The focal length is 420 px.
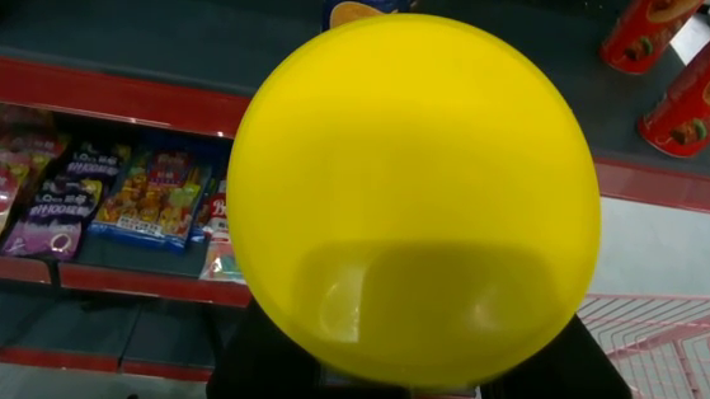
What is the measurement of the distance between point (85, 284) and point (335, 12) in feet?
2.144

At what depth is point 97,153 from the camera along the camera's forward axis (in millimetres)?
791

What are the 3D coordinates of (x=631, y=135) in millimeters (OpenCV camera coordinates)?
(300, -69, 442)

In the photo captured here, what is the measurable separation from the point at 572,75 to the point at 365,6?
31.8 centimetres

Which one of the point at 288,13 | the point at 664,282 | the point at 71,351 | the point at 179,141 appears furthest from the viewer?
the point at 664,282

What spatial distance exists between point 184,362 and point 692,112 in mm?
1072

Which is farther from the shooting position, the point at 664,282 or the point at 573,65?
the point at 664,282

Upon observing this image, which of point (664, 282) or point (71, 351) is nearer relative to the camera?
point (71, 351)

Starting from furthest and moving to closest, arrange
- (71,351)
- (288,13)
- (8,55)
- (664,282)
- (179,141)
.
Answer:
(664,282)
(71,351)
(179,141)
(288,13)
(8,55)

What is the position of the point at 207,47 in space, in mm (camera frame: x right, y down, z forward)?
(-143, -148, 408)

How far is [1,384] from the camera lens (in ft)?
3.232

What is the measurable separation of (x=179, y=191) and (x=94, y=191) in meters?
0.147

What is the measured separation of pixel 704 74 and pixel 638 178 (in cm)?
11.0

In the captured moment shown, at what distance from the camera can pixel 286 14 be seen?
0.468 metres

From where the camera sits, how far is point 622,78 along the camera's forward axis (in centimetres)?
51.0

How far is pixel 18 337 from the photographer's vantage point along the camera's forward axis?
0.995 m

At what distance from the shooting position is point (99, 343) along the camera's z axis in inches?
39.58

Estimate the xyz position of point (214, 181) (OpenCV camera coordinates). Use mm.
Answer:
(-265, -34, 788)

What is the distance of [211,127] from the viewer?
38.1 centimetres

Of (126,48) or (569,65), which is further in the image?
(569,65)

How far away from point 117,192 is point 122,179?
29mm

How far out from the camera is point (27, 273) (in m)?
0.692

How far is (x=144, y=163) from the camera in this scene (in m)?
0.772
